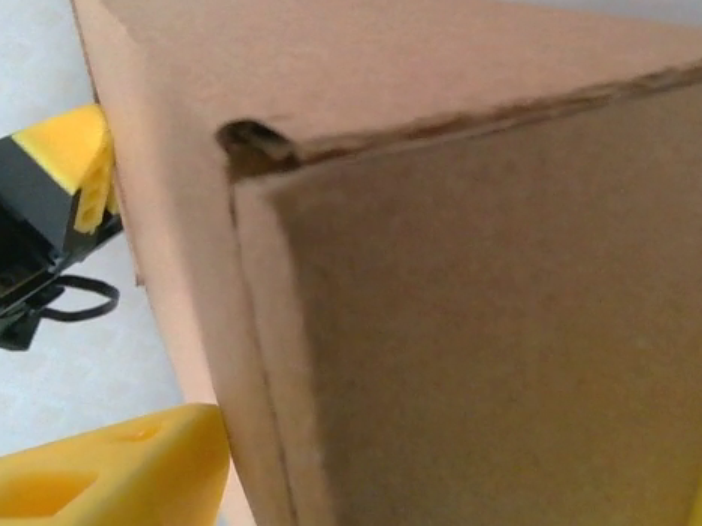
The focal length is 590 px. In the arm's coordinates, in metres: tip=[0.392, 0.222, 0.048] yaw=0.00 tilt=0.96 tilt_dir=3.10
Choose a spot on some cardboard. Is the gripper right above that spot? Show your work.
Cardboard: pixel (448, 235)
Spot straight below the gripper: (436, 434)
Offset right in the picture ≈ 0.027 m
Offset up in the picture ≈ 0.050 m
Picture right, in the arm's axes = (cos(yaw), sin(yaw)) = (cos(0.00), sin(0.00)) = (1.000, 0.000)
Picture up, in the arm's axes = (-sin(yaw), cos(yaw)) = (0.000, 1.000)
Move = offset right × picture right + offset up × picture up = 0.027 × (1.000, 0.000) + 0.050 × (0.000, 1.000) = (0.027, 0.050) m
New position = tip + move = (0.392, 0.222) + (0.027, 0.050) = (0.419, 0.272) m
Distance to move = √(0.027² + 0.050²) = 0.057 m
Lined up (within 0.02 m)? 0.057 ≥ 0.02, so no
